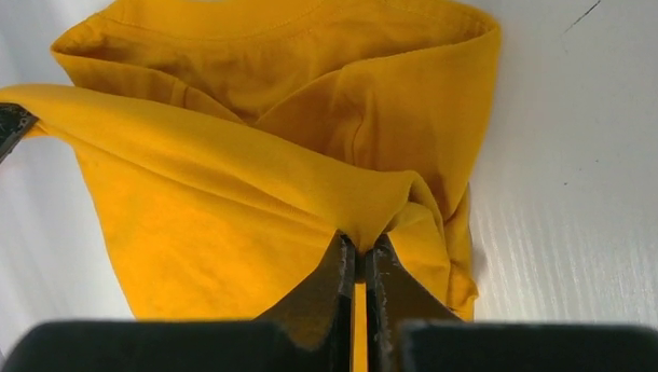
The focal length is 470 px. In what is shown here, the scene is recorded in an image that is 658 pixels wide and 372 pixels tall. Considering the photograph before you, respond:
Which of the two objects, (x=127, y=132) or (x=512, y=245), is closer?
(x=512, y=245)

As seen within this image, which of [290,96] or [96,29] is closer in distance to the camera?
[290,96]

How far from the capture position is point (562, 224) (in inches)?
6.79

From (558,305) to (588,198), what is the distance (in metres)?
0.05

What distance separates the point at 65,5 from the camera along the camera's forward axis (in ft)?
1.03

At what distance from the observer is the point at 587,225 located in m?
0.17

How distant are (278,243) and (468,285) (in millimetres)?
93

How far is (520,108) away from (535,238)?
5.3 cm

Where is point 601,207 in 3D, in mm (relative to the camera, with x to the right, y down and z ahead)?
(100, 8, 163)

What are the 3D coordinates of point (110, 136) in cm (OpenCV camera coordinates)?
(-10.4, -2.4, 23.0)

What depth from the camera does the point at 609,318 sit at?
0.568 ft

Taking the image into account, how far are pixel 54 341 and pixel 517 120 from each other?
16.7 centimetres

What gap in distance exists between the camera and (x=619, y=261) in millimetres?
164

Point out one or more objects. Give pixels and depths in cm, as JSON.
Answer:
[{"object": "shirt", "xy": [259, 166], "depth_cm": 17.9}]

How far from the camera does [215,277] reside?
27.2 centimetres

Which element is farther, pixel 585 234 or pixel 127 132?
pixel 127 132

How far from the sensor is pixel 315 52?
206 mm

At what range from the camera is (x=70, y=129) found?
0.25 meters
